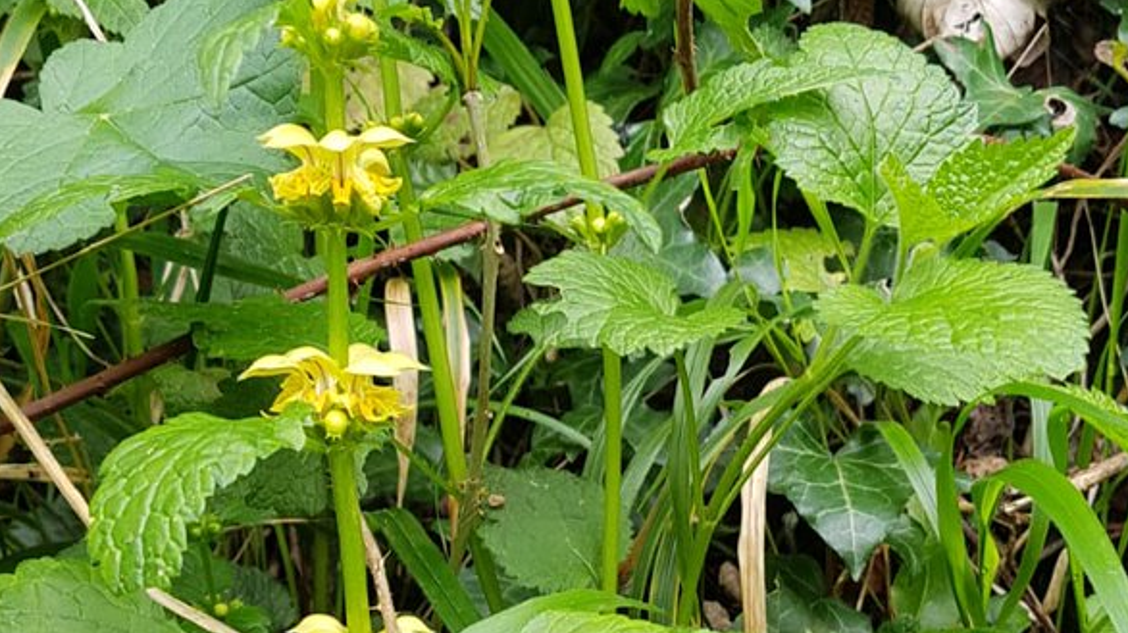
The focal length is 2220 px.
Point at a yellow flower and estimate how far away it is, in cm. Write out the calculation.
Location: (335, 383)
Edge pixels: (241, 372), (397, 395)
Size in the image = sqrt((397 - 241)**2 + (395 - 372)**2) = 158 px
Physical size ~ 3.3 cm
Distance = focal length * physical size / size in the image = 2220 * 3.3 / 158 = 46.4 cm
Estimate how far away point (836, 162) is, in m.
0.533
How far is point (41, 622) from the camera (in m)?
0.503
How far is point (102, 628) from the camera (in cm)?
50.5
